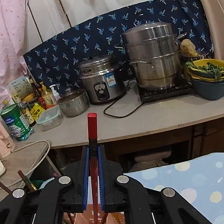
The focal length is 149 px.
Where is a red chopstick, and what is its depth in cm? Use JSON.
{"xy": [92, 128], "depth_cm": 11.0}
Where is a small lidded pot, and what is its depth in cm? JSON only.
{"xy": [74, 101], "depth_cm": 84.3}
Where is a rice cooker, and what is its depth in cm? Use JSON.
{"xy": [101, 80], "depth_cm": 80.3}
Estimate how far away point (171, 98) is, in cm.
67.6
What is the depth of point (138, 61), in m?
0.646
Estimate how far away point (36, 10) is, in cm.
98.3
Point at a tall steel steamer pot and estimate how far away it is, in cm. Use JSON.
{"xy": [153, 58], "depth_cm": 59.9}
